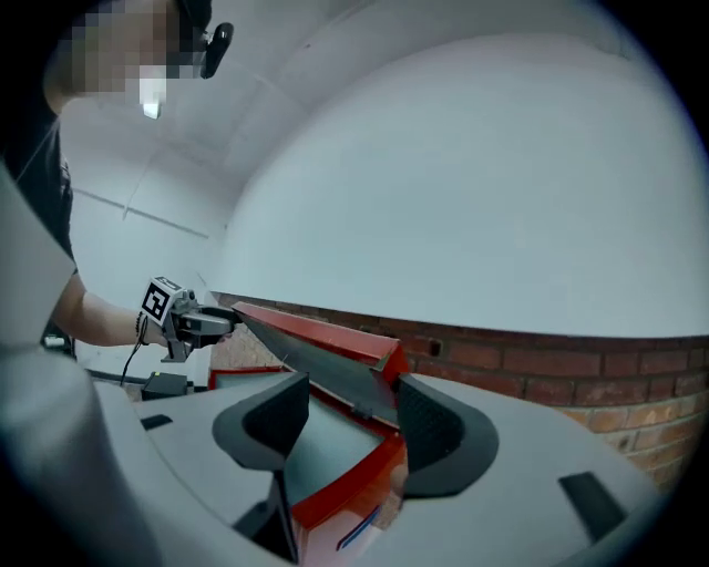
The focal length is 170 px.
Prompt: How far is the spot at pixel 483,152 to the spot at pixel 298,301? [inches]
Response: Around 22.8 inches.

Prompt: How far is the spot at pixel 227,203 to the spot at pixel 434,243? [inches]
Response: Around 111.4 inches.

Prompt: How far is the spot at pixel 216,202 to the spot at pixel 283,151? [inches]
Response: Around 57.9 inches.

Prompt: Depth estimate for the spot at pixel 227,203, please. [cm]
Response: Roughly 195.2 centimetres from the viewpoint.

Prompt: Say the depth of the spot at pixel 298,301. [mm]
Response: 466 millimetres or so.

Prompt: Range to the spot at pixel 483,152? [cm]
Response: Depth: 23.8 centimetres.

